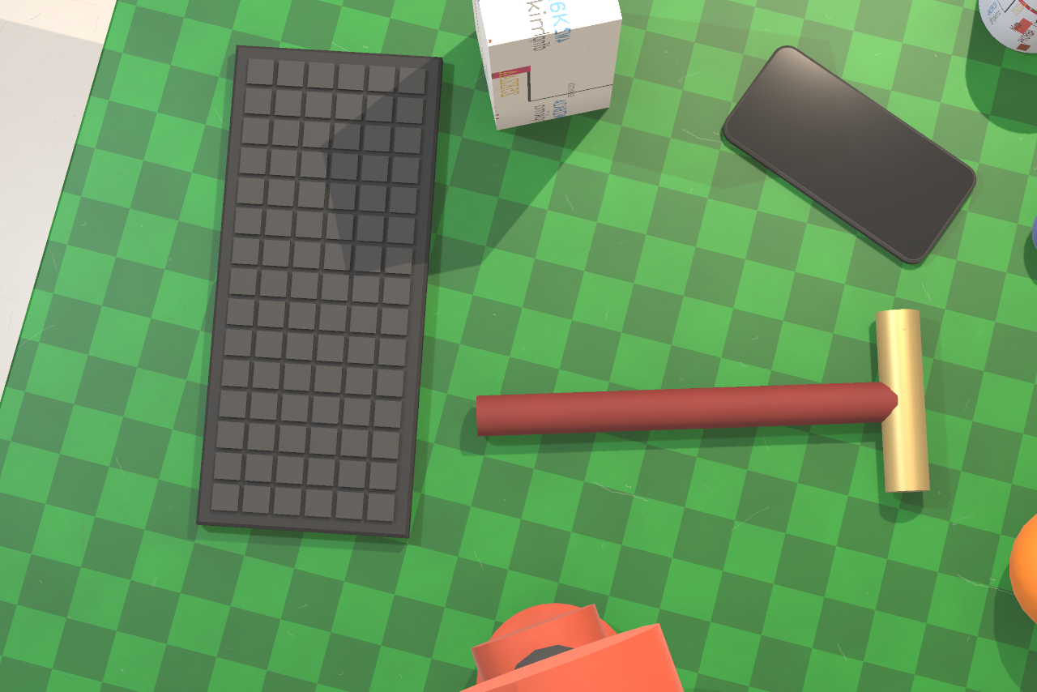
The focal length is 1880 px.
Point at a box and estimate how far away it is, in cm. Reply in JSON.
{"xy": [547, 57], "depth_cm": 104.0}
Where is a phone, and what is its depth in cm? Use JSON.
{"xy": [849, 155], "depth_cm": 117.2}
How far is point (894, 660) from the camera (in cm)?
114.2
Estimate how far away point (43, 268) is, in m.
1.18
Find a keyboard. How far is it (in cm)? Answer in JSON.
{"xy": [321, 292], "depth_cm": 116.0}
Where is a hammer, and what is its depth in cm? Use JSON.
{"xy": [752, 406], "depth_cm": 113.6}
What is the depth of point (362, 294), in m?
1.16
